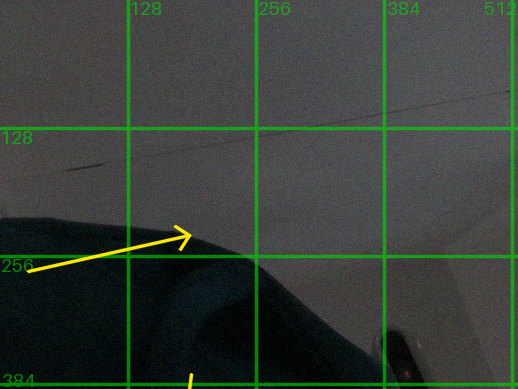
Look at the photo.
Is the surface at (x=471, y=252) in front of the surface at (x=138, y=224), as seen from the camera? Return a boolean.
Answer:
False
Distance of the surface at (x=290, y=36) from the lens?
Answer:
19.6in.
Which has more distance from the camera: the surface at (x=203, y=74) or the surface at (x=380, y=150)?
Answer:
The surface at (x=380, y=150).
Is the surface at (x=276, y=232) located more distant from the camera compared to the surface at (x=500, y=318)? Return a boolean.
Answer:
False
